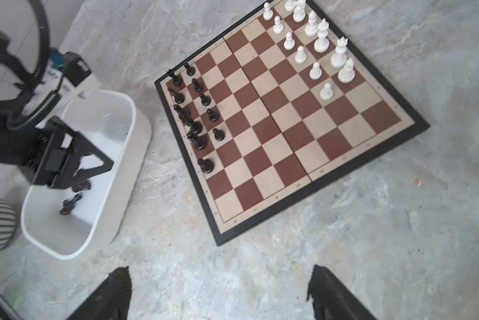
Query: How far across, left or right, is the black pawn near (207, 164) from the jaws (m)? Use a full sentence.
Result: In the left-right direction, the black pawn near (207, 164) is displaced from the claw by 0.014 m left.
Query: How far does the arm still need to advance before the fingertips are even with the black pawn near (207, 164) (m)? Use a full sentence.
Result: To be level with the black pawn near (207, 164), the gripper must still advance 0.232 m.
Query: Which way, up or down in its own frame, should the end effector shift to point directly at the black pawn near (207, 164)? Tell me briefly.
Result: It's down in the gripper's frame.
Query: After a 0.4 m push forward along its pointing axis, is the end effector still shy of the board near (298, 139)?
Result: nope
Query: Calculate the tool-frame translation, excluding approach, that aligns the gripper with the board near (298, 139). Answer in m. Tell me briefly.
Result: The gripper should go 0.110 m right and 0.049 m down.
